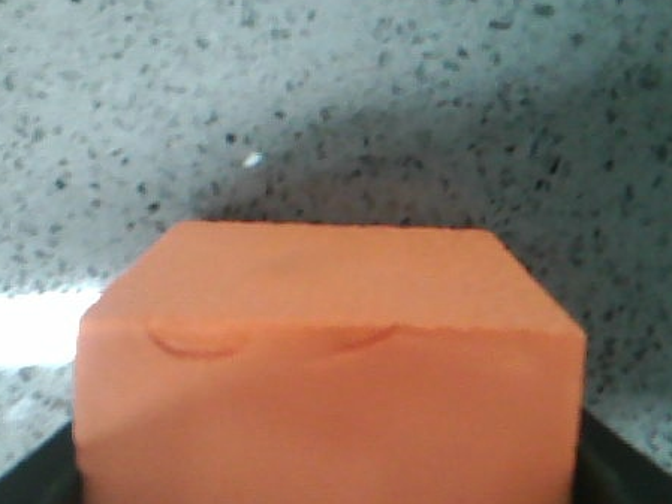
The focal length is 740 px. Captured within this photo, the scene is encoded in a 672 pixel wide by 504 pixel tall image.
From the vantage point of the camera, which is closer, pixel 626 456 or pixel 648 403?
pixel 626 456

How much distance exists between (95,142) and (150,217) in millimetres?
18

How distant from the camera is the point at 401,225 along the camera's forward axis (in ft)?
0.48

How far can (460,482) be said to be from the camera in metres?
0.09

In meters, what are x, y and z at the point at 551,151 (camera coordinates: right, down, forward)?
(0.041, -0.019, 0.141)

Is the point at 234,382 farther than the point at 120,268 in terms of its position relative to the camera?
No

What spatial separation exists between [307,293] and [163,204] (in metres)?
0.06

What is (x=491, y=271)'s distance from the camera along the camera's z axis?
0.361 feet

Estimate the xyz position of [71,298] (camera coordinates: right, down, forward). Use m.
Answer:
(-0.054, 0.009, 0.150)

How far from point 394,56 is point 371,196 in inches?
1.07

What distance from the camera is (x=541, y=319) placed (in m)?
0.09

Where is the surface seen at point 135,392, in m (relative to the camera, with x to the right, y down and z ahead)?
(-0.024, 0.017, 0.088)

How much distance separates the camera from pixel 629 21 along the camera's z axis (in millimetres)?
135

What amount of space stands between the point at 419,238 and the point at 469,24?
0.135 ft

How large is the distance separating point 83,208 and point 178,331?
69 mm

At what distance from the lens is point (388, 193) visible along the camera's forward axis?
144 mm

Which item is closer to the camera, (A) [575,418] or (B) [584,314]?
(A) [575,418]

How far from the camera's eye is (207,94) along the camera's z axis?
0.14m

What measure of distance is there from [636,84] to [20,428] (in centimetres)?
14.2

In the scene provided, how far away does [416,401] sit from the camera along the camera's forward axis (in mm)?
89

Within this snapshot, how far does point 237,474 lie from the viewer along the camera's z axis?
91 millimetres
